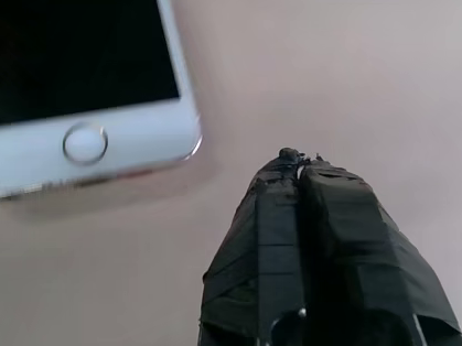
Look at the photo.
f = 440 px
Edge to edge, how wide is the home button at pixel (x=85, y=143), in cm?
1.0 centimetres

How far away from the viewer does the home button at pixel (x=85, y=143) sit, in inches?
4.2 inches

